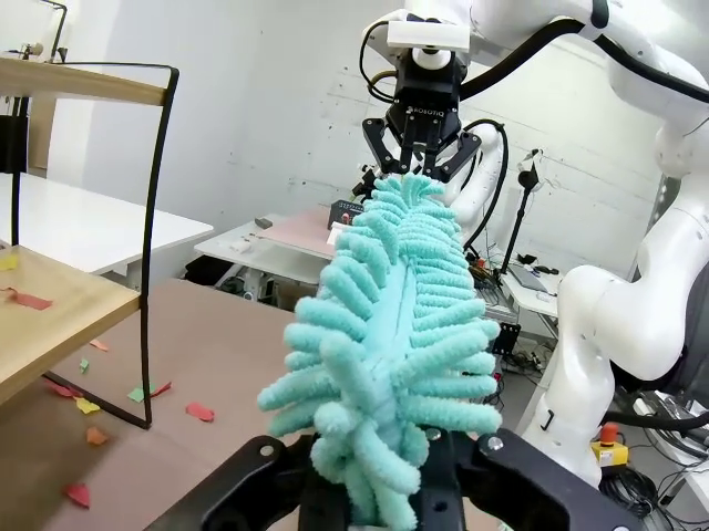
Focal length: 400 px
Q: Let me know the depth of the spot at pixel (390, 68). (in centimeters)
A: 295.5cm.
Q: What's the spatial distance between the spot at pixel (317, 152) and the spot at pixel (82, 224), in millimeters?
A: 2449mm.
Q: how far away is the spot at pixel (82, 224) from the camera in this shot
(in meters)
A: 0.922m.
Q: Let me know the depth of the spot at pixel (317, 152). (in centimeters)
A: 317.6cm.
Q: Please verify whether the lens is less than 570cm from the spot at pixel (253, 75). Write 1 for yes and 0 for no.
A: 1
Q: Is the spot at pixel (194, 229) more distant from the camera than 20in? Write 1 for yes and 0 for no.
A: 1
